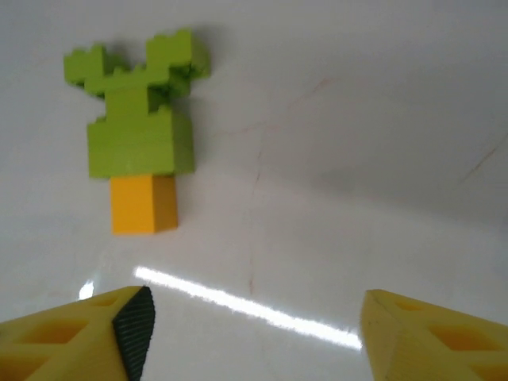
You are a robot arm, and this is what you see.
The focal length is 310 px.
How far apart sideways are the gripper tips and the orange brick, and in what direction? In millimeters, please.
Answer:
Roughly 72 mm to the left.
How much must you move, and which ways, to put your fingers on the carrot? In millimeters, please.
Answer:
74 mm to the left, 16 mm up and 120 mm forward to get there.
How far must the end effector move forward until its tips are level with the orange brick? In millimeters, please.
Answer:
103 mm.
